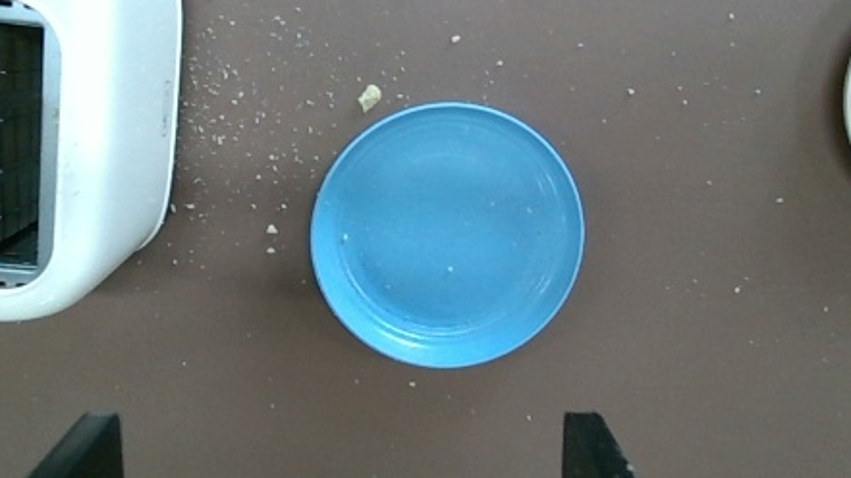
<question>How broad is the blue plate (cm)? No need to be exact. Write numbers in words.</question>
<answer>Twenty centimetres</answer>
